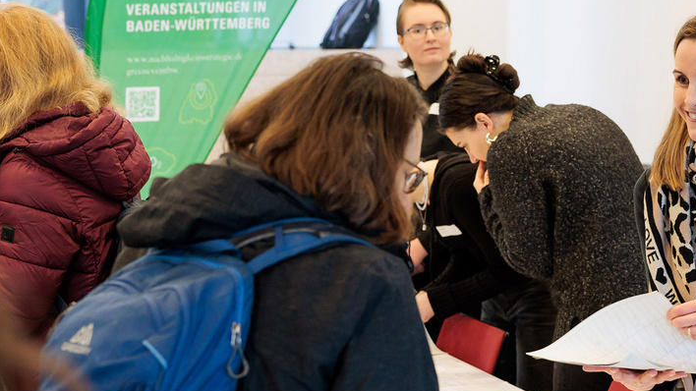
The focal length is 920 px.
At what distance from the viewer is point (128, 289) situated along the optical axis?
1.25 m

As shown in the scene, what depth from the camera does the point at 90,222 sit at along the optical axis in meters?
2.07

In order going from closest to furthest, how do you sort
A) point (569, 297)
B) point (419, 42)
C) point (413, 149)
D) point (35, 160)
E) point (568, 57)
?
point (413, 149)
point (35, 160)
point (569, 297)
point (419, 42)
point (568, 57)

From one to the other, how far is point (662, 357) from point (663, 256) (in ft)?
1.21

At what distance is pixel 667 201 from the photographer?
80.1 inches

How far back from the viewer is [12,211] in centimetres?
202

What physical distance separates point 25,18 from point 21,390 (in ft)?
5.70

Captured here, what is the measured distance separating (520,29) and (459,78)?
9.83 feet

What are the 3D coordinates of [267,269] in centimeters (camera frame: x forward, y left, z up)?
(125, 11, -10)

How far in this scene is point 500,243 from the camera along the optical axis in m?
2.80

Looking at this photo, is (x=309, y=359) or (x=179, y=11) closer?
(x=309, y=359)

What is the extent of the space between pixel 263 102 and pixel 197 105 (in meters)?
3.44

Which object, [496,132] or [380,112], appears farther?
[496,132]

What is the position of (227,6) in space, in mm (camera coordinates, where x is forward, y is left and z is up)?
(4720, 609, 961)

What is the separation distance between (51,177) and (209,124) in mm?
2778

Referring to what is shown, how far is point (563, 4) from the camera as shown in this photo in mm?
5562

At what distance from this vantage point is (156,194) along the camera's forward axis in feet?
4.39

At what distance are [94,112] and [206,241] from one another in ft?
3.27

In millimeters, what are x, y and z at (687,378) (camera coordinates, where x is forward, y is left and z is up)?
(1959, -744, -402)

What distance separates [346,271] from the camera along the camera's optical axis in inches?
47.5

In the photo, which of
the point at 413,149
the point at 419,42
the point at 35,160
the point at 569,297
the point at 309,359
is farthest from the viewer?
the point at 419,42

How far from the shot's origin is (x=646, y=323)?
1785mm
